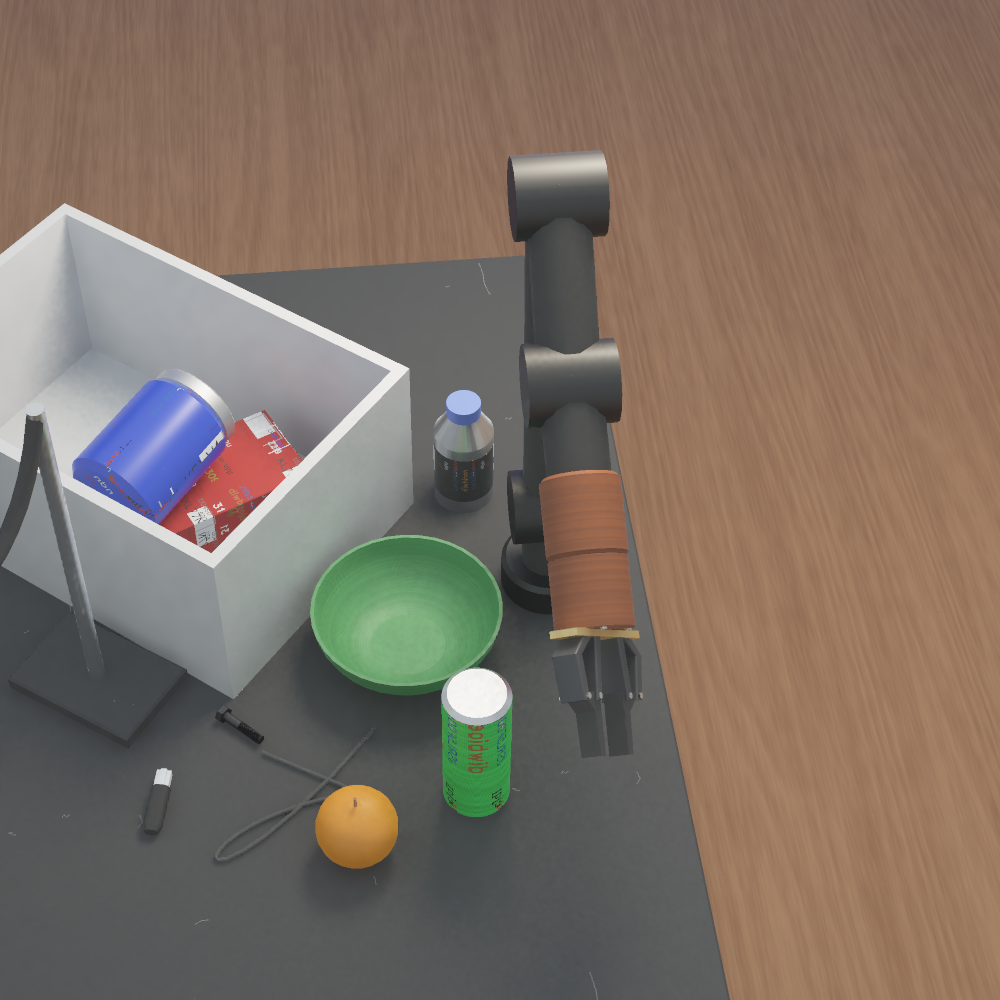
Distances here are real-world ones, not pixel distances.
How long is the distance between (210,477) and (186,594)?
17.7 centimetres

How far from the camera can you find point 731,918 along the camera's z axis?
88.81 inches

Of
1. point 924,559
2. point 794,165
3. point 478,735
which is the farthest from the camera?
point 794,165

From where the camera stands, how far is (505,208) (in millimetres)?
3085

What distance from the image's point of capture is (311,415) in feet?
5.713

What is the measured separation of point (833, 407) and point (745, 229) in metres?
0.398

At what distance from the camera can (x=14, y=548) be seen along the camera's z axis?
5.467ft

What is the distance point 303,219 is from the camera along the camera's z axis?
306.2 cm

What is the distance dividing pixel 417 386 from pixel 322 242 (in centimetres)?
122.0

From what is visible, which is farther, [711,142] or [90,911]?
[711,142]

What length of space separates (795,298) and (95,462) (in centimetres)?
159.8

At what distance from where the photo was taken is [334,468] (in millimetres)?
1592

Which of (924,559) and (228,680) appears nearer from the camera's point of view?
(228,680)

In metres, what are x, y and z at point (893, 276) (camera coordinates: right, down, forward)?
(0.602, -0.342, 2.991)

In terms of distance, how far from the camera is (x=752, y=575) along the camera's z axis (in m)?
2.595

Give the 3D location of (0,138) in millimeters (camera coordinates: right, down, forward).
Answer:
(-814, -589, 3185)

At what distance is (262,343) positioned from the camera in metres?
1.712
